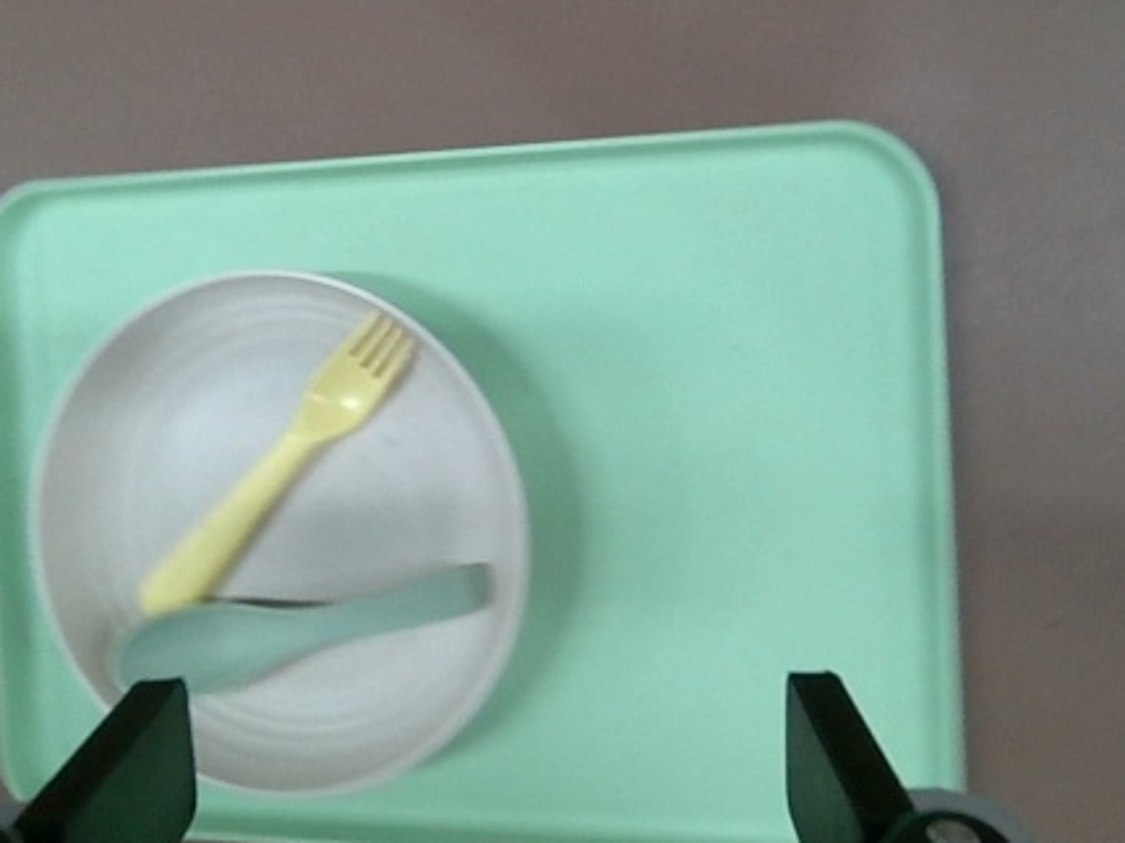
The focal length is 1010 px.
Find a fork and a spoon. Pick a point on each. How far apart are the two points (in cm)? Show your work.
Fork: pixel (369, 364), depth: about 38.1 cm
Spoon: pixel (217, 645), depth: about 38.5 cm
Gap across the image: about 12.3 cm
Depth gap = 38.5 - 38.1 = 0.4 cm
Total distance = sqrt(gap across the image^2 + depth gap^2) = sqrt(12.3^2 + 0.4^2) = 12.3 cm
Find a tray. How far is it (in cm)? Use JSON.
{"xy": [693, 319], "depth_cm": 36.8}
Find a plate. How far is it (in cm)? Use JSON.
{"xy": [181, 398], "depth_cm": 40.1}
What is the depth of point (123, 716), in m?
0.14
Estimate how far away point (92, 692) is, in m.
0.39
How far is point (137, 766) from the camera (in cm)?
12.9
